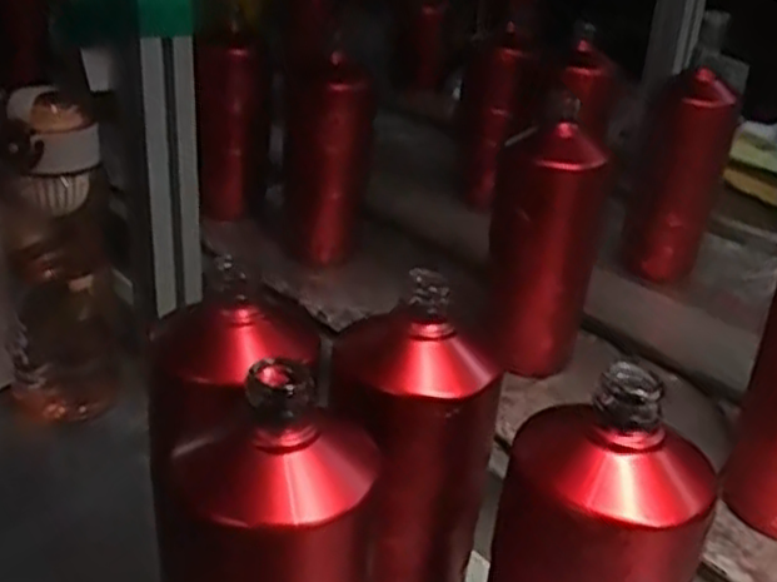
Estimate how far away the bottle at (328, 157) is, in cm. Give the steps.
Endpoints: (337, 49), (316, 266)
Actual size ≈ 22.1 cm
Apparent size = √((337 − 316)² + (266 − 49)²) = 218 px
Focal length ≈ 900 px
Distance = focal length × actual size ÷ apparent size = 900 × 22.1 ÷ 218 = 91.2 cm
